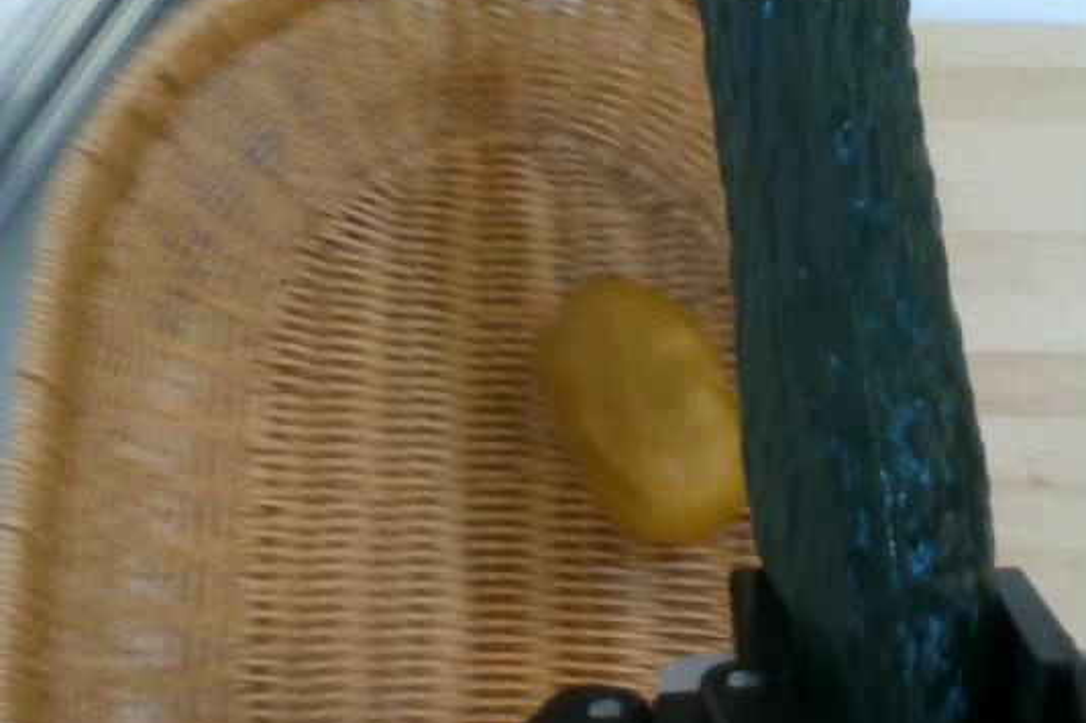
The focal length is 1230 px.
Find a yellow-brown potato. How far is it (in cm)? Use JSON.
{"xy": [636, 379], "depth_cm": 36.0}
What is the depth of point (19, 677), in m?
0.320
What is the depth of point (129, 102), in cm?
37.3
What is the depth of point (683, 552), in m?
0.406
